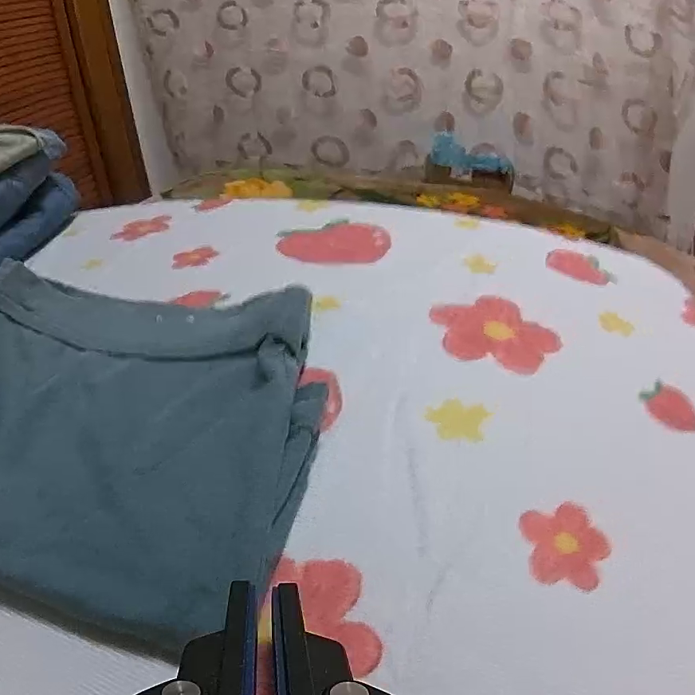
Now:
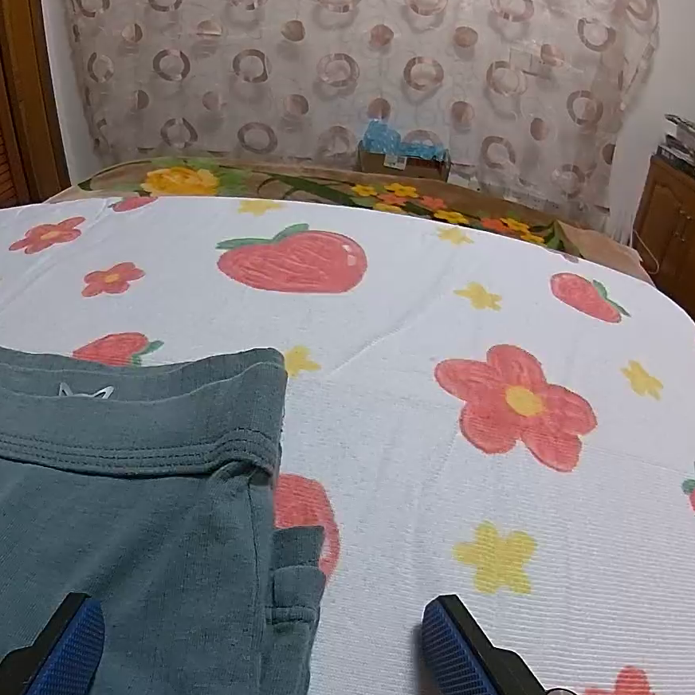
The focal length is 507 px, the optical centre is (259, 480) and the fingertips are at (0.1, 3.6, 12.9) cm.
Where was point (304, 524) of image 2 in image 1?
[317, 382]
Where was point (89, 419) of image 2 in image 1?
[177, 331]
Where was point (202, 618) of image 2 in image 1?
[243, 425]
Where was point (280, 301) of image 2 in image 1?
[321, 270]
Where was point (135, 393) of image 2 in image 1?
[209, 318]
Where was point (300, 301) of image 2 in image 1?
[336, 269]
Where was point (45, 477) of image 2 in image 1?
[144, 364]
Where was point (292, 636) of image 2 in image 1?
[300, 437]
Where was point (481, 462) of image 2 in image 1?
[455, 365]
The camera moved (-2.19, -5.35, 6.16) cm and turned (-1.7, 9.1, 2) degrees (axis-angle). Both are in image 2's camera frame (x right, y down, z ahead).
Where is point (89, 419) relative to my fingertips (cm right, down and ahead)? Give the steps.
Same point in image 1: (177, 331)
Lens distortion: small
With the camera's turn undone = (177, 331) rotated by (1.7, -9.1, -2) degrees = (84, 313)
Shift in y = 313 - 419 = -106 px
Pixels from centre = 313 - 480 = -167 px
Depth = (focal length * move down - pixels from centre * move ahead) / shift = (507 * (-5.35) - (-167) * 6.16) / (-106) = (-2712.45 - (-1028.72)) / (-106) = -1683.73 / (-106) = 15.9 cm
Right of the camera ≈ -5.6 cm
Down from the camera ≈ -2.0 cm
From the fingertips = (right, down, depth) - fingertips = (-5.6, -2.0, 15.9) - (0.1, 3.6, 12.9) = (-5.7, -5.6, 3.0) cm
Between the fingers? no
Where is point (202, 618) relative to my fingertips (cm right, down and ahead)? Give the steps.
Same point in image 1: (243, 425)
Lens distortion: small
With the camera's turn undone = (243, 425) rotated by (1.7, -9.1, -2) degrees = (159, 411)
Shift in y = 411 - 618 = -207 px
Pixels from centre = 411 - 480 = -69 px
Depth = (focal length * move down - pixels from centre * move ahead) / shift = (507 * (-5.35) - (-69) * 6.16) / (-207) = (-2712.45 - (-425.04)) / (-207) = -2287.41 / (-207) = 11.1 cm
Right of the camera = (x - centre x) * depth / focal length = (202 - 259) * 11.1 / 507 = -1.2 cm
Down from the camera = (y - centre y) * depth / focal length = (618 - 480) * 11.1 / 507 = 3.0 cm
From the fingertips = (right, down, depth) - fingertips = (-1.2, 3.0, 11.1) - (0.1, 3.6, 12.9) = (-1.3, -0.6, -1.8) cm
Between the fingers? maybe
